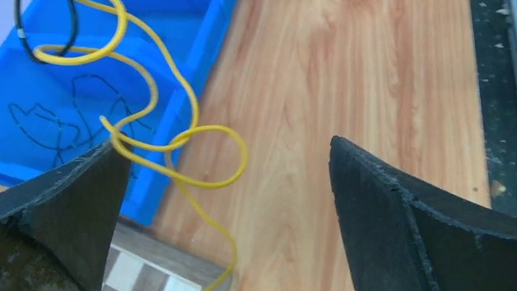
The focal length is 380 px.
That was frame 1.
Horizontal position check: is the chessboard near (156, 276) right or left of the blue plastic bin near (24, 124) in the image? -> right
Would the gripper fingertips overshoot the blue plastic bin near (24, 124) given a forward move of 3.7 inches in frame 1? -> no
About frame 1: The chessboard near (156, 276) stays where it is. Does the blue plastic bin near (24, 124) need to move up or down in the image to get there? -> down
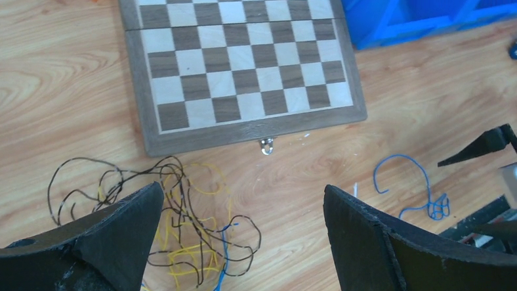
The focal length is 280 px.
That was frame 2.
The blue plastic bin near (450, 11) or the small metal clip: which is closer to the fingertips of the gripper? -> small metal clip
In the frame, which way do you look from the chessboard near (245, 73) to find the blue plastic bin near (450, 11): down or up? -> up
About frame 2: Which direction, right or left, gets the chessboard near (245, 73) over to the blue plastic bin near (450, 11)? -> right
